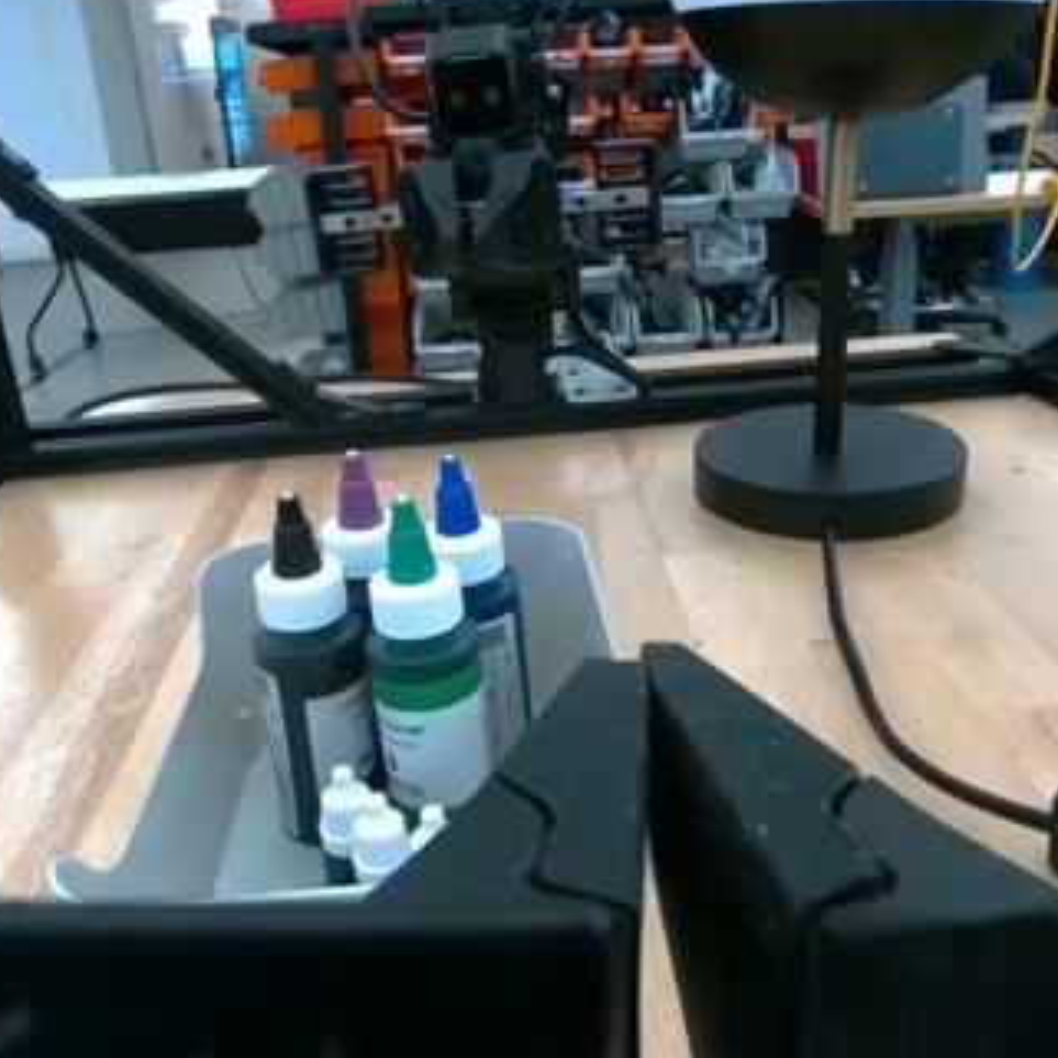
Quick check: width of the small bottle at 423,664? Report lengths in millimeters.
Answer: 32
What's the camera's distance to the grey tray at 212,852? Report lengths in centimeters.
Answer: 34.1
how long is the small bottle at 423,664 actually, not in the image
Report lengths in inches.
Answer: 3.7
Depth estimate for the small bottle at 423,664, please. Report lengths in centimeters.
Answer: 32.0
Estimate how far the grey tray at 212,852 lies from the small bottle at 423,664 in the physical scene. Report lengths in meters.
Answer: 0.097
